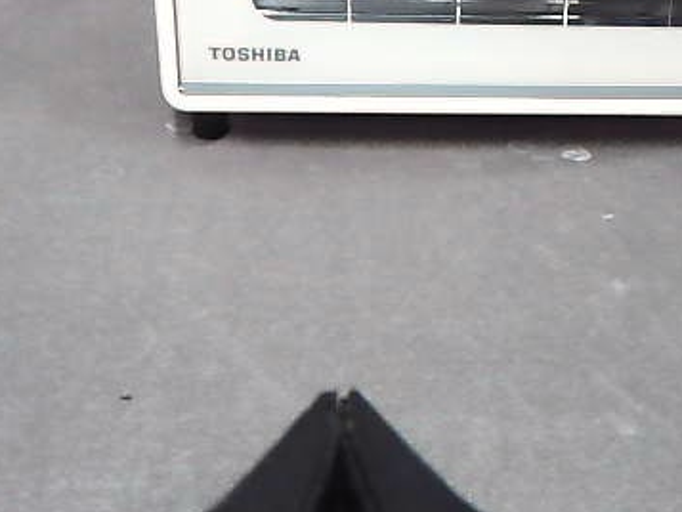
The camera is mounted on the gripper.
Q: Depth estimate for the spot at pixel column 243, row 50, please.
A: About 15.5 in.
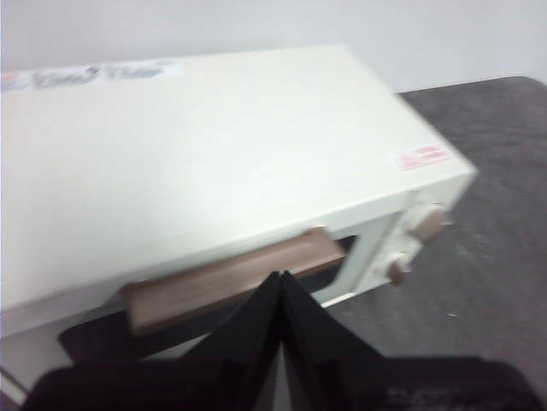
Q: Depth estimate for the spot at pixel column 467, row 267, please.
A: About 20.2 in.
